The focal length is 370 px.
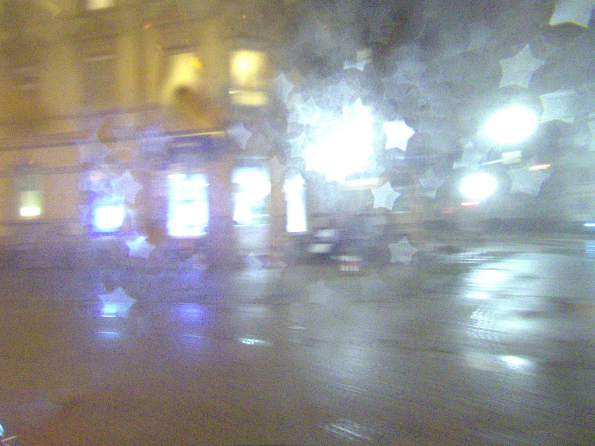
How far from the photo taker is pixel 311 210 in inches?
610

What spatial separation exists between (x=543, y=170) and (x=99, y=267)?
58158mm

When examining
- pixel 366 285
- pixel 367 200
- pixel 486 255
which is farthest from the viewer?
pixel 367 200

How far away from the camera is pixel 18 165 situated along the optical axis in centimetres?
1362

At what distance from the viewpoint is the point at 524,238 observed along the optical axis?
17900mm

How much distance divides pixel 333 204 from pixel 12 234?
13392 millimetres

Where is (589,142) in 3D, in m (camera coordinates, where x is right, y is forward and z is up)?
(30.28, 40.69, 8.20)

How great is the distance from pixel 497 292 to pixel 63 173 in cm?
1422

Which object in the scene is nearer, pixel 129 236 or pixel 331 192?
pixel 129 236

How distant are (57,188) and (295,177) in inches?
358

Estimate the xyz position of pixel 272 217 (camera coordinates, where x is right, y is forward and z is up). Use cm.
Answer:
(-87, 1273, 20)

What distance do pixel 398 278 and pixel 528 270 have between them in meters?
5.18

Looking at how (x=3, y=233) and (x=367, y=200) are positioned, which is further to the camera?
(x=367, y=200)

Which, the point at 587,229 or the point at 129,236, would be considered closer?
the point at 129,236

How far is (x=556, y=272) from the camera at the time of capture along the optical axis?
10758 millimetres

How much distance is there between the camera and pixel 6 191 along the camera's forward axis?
44.9 feet

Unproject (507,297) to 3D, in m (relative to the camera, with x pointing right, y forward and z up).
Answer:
(4.01, 7.41, -1.39)

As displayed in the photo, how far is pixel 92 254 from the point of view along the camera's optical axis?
13102 mm

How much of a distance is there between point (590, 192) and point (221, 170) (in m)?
43.9

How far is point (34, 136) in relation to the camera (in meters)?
13.6

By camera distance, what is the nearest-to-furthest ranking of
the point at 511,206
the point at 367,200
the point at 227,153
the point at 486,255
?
1. the point at 227,153
2. the point at 486,255
3. the point at 367,200
4. the point at 511,206

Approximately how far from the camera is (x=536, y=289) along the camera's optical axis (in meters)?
8.19

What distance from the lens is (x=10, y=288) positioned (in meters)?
9.37
